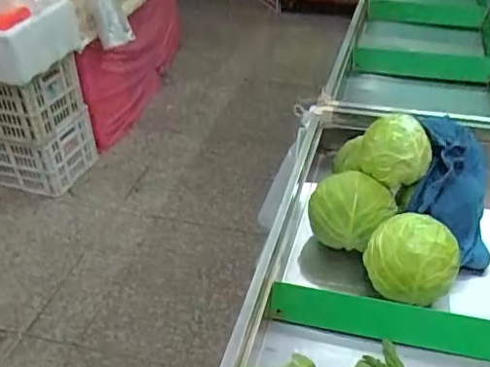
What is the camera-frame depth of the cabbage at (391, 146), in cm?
89.6
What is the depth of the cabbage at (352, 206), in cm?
91.1
